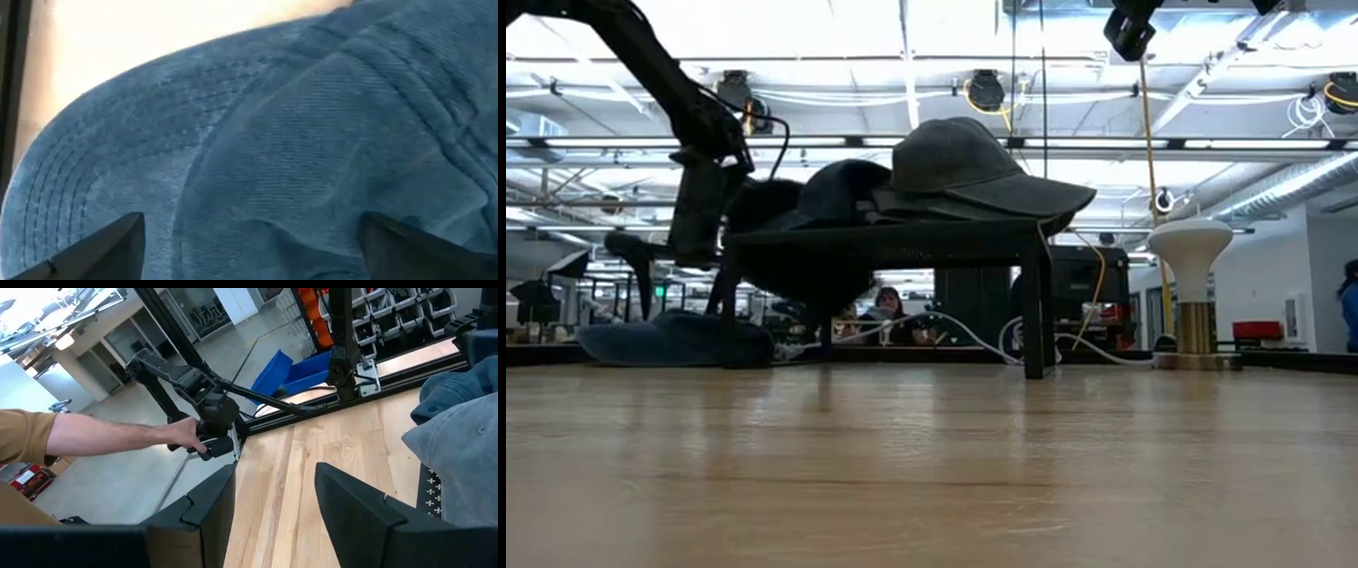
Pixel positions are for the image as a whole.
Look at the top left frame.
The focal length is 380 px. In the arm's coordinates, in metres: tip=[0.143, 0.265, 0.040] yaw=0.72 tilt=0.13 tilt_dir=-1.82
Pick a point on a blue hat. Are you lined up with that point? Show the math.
Blue hat: at (329, 166)
Spot straight below the gripper: (251, 218)
Error right in the picture ≈ 0.022 m
Error up in the picture ≈ 0.017 m
Picture right, in the arm's axes = (cos(yaw), sin(yaw)) = (cos(0.72), sin(0.72)) = (0.752, 0.659)
Picture up, in the arm's axes = (-sin(yaw), cos(yaw)) = (-0.659, 0.752)
Move = error right × picture right + error up × picture up = 0.022 × (0.752, 0.659) + 0.017 × (-0.659, 0.752) = (0.005, 0.027) m
Goal = tip + move = (0.143, 0.265) + (0.005, 0.027) = (0.148, 0.292) m
Distance to move = √(0.005² + 0.027²) = 0.027 m
Lined up (within 0.02 m)? 0.027 ≥ 0.02, so no
